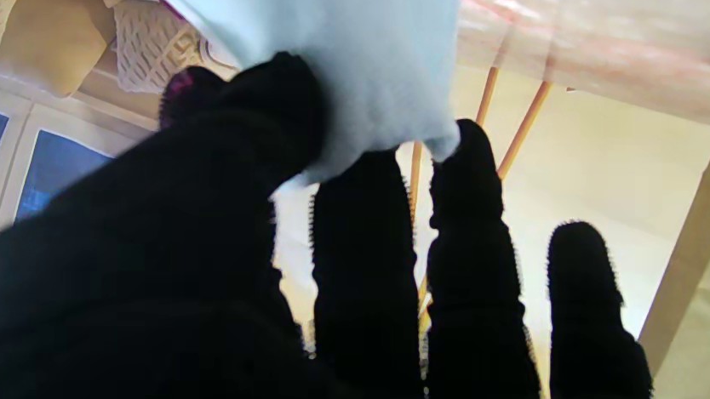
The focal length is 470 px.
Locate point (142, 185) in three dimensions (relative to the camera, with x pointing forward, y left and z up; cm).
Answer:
(6.9, 3.1, 0.2)

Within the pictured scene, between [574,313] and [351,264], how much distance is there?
0.067 m

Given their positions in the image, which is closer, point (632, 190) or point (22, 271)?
point (22, 271)

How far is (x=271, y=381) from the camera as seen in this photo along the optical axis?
58 millimetres

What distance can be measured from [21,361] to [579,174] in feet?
1.815

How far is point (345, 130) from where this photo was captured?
0.104 metres

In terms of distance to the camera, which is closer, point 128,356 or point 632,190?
point 128,356

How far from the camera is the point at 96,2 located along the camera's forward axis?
2.629ft

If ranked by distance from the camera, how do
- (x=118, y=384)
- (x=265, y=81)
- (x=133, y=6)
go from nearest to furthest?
(x=118, y=384), (x=265, y=81), (x=133, y=6)

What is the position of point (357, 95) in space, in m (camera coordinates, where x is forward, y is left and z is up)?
(0.100, -0.001, 0.023)

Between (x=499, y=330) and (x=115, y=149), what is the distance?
2.601ft

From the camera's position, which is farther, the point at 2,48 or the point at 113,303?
the point at 2,48

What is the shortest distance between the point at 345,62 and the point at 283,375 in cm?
6.5

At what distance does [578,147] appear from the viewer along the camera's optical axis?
51.7 centimetres

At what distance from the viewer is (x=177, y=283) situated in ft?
0.205

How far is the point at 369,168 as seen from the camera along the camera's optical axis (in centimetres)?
11.7

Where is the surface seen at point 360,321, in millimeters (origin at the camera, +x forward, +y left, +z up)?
(111, -1, -29)

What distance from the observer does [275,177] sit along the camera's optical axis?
0.084 m

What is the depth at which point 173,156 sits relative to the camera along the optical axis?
0.074 meters

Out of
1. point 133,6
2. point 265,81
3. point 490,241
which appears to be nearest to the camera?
point 265,81

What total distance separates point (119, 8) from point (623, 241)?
0.838 meters

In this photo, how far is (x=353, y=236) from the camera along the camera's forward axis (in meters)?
0.113

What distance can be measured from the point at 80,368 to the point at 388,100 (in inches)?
2.92
